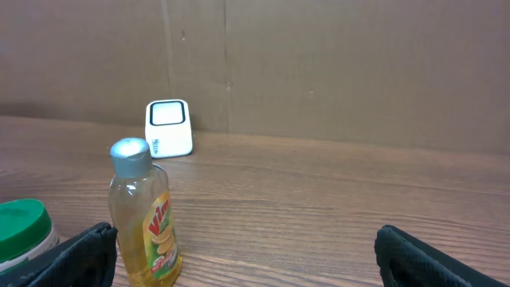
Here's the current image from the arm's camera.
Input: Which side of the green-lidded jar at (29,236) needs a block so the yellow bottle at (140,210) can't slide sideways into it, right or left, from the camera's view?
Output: right
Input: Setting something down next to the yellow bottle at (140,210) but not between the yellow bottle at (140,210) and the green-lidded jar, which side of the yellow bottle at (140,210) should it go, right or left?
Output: right
